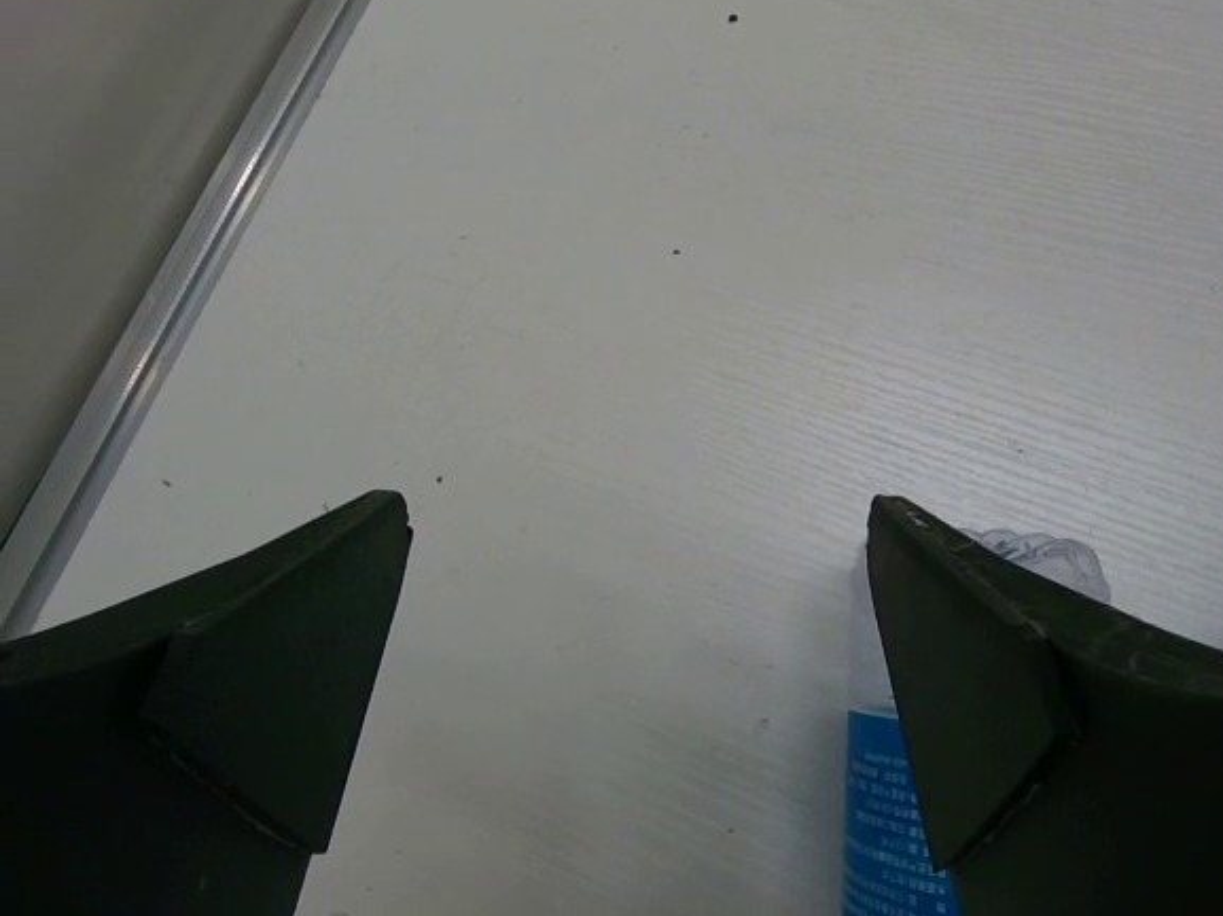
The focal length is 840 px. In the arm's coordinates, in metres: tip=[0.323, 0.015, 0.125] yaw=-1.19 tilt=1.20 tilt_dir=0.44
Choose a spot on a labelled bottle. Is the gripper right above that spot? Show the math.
Labelled bottle: at (893, 883)
Where the gripper would land: (700, 588)
Gap right in the image ≈ 0.048 m
Gap up in the image ≈ -0.071 m
Image right, in the arm's axes = (cos(yaw), sin(yaw)) = (cos(-1.19), sin(-1.19)) = (0.372, -0.928)
Image up, in the arm's axes = (-sin(yaw), cos(yaw)) = (0.928, 0.372)
Move = gap right · image right + gap up · image up = 0.048 · (0.372, -0.928) + (-0.071) · (0.928, 0.372) = (-0.048, -0.071) m
Target = tip + move = (0.323, 0.015) + (-0.048, -0.071) = (0.275, -0.056) m
Distance to move = √((-0.048)² + (-0.071)²) = 0.086 m
Lined up (within 0.02 m)? 0.086 ≥ 0.02, so no
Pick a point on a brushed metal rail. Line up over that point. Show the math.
Brushed metal rail: at (45, 537)
Where the gripper would land: (700, 588)
Gap right in the image ≈ -0.272 m
Gap up in the image ≈ 0.026 m
Image right, in the arm's axes = (cos(yaw), sin(yaw)) = (cos(-1.19), sin(-1.19)) = (0.372, -0.928)
Image up, in the arm's axes = (-sin(yaw), cos(yaw)) = (0.928, 0.372)
Move = gap right · image right + gap up · image up = -0.272 · (0.372, -0.928) + 0.026 · (0.928, 0.372) = (-0.077, 0.262) m
Target = tip + move = (0.323, 0.015) + (-0.077, 0.262) = (0.246, 0.277) m
Distance to move = √((-0.077)² + 0.262²) = 0.273 m
Lined up before moving (within 0.02 m)? 0.273 ≥ 0.02, so no
